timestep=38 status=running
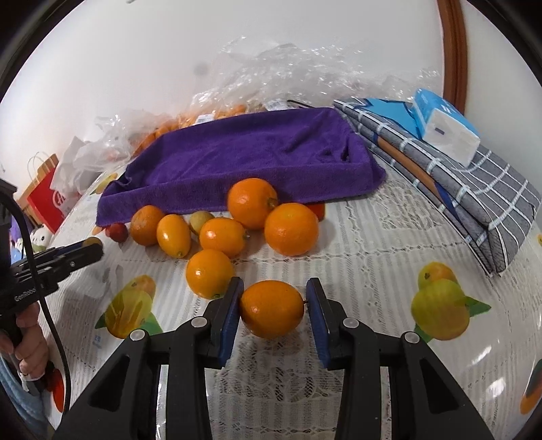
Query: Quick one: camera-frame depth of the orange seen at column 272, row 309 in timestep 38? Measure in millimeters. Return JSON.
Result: {"answer_mm": 94}
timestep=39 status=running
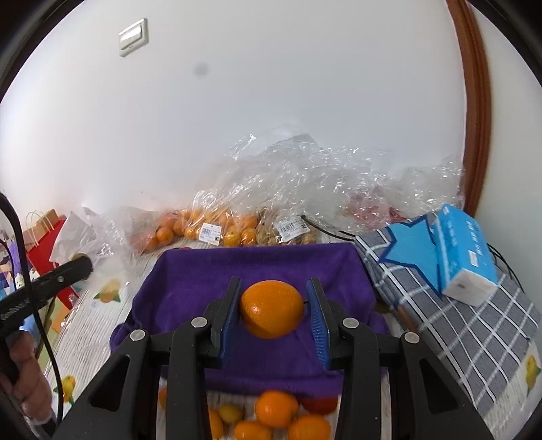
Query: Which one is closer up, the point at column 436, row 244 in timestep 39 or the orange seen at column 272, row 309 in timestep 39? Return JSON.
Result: {"answer": "orange seen at column 272, row 309 in timestep 39"}
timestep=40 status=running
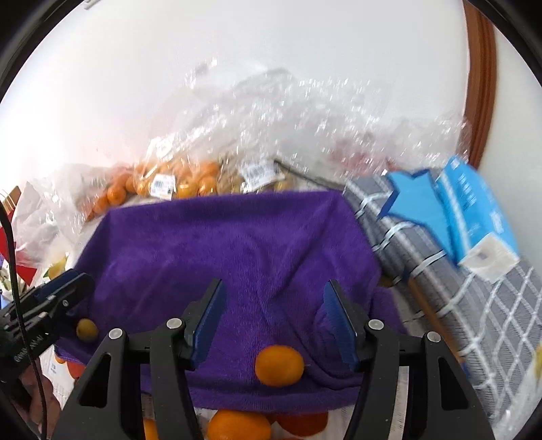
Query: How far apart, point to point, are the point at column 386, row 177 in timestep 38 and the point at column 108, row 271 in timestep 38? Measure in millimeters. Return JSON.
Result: {"answer_mm": 327}
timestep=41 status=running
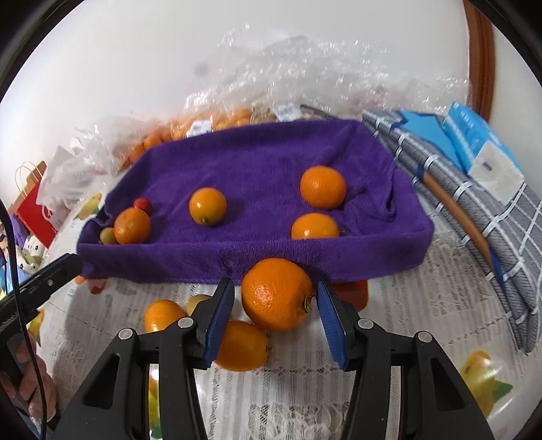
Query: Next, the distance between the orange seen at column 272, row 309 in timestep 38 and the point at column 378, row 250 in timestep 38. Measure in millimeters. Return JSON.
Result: {"answer_mm": 100}
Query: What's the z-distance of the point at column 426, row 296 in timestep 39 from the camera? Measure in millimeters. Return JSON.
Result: {"answer_mm": 197}
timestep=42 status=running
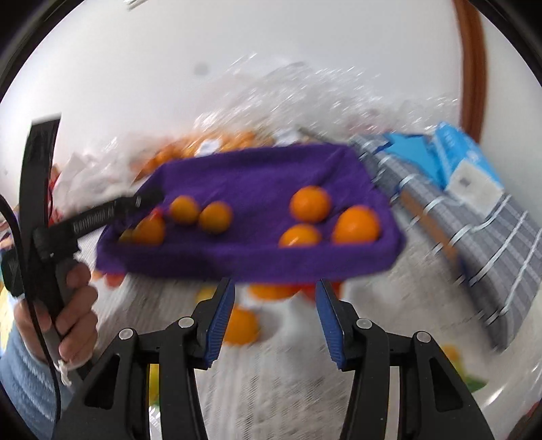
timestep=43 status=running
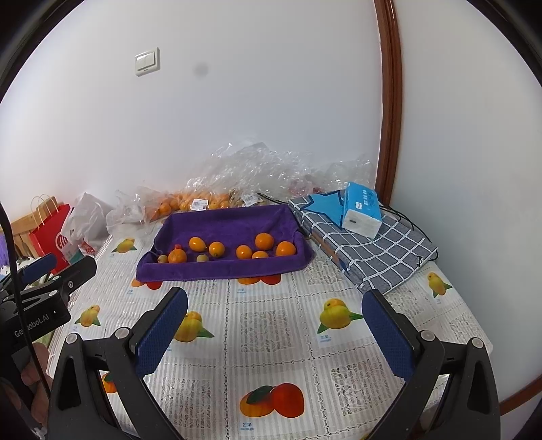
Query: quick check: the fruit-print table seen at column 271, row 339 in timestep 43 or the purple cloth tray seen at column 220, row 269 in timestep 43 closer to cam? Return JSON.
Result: {"answer": "fruit-print table"}
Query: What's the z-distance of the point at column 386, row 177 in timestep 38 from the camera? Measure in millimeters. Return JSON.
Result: {"answer_mm": 210}
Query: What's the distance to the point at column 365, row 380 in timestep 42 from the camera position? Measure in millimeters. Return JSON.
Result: {"answer_mm": 46}
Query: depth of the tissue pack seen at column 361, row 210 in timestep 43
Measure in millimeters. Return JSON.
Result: {"answer_mm": 437}
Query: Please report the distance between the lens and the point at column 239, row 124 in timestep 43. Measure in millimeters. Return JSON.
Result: {"answer_mm": 587}
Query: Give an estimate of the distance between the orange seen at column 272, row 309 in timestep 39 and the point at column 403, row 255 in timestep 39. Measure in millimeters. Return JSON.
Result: {"answer_mm": 247}
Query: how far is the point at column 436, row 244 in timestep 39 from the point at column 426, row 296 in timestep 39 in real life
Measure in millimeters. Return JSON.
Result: {"answer_mm": 126}
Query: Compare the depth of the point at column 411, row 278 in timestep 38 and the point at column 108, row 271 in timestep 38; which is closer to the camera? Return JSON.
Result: {"answer": "point at column 411, row 278 in timestep 38"}
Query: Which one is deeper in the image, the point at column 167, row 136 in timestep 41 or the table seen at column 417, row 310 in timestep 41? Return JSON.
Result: {"answer": "point at column 167, row 136 in timestep 41"}
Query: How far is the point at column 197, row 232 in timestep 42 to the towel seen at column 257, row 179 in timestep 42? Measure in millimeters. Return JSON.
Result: {"answer_mm": 120}
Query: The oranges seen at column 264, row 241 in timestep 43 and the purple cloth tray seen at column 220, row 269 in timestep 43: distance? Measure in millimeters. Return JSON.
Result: {"answer_mm": 112}
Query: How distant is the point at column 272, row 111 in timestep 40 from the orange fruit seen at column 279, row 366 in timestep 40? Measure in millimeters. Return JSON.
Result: {"answer_mm": 327}
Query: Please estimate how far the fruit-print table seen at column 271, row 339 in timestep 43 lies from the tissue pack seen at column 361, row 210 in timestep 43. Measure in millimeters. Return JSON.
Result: {"answer_mm": 325}
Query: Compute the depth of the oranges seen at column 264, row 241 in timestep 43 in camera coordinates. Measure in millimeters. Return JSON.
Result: {"answer_mm": 439}
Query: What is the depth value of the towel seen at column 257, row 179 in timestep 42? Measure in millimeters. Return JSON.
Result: {"answer_mm": 299}
